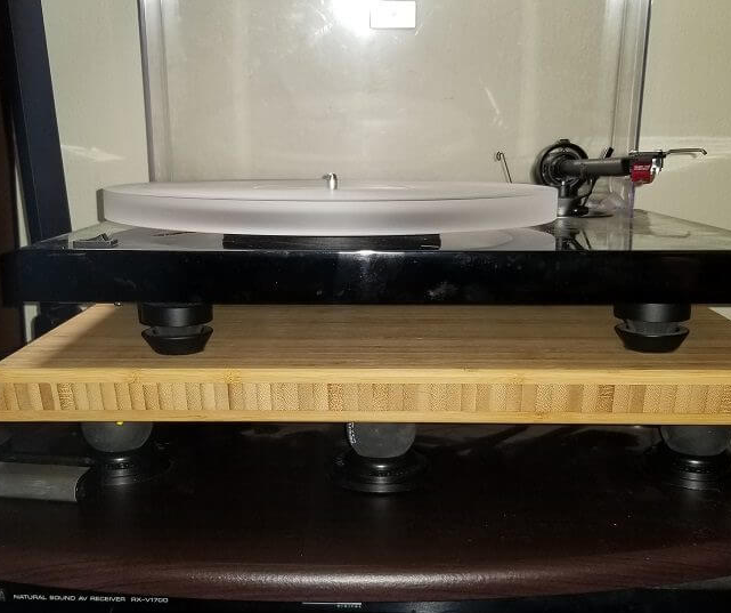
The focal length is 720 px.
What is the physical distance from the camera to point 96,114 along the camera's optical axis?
0.90 metres

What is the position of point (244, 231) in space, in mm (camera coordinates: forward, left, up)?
(489, 83, 52)

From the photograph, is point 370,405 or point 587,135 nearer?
point 370,405

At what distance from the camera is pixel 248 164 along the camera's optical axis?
904 mm

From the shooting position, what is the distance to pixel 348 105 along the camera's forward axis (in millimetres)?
883

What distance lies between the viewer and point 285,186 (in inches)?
26.5

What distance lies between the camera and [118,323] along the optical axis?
2.02 ft

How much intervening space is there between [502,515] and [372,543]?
4.3 inches

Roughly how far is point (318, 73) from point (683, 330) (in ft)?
1.77

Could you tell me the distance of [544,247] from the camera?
1.63 ft

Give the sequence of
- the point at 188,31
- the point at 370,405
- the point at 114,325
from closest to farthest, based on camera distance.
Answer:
the point at 370,405, the point at 114,325, the point at 188,31

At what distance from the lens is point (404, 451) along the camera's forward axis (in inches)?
22.8

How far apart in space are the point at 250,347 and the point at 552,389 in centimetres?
22

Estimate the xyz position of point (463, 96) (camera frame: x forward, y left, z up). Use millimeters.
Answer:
(883, -121, 258)

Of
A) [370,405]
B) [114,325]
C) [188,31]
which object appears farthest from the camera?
[188,31]

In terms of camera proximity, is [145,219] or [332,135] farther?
[332,135]

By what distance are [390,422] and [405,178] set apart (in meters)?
0.45

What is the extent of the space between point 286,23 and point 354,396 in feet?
1.79

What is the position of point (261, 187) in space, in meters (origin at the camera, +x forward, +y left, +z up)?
(0.64, 0.09, 0.11)

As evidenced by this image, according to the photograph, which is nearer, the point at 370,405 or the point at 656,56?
the point at 370,405

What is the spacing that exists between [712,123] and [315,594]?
0.76 m

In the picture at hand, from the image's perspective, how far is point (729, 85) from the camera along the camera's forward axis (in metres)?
0.89

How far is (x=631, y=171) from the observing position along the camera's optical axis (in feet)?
2.13
